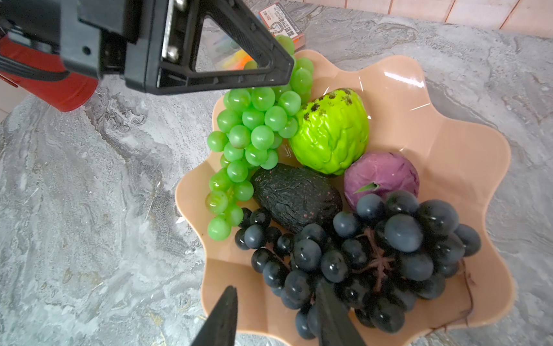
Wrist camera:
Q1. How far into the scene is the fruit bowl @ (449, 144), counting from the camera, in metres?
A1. 0.167 metres

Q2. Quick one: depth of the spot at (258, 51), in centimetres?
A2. 13.0 centimetres

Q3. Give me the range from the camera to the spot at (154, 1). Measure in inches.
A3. 3.7 inches

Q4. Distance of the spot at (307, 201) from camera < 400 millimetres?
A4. yes

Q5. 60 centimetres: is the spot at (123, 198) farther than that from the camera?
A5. no

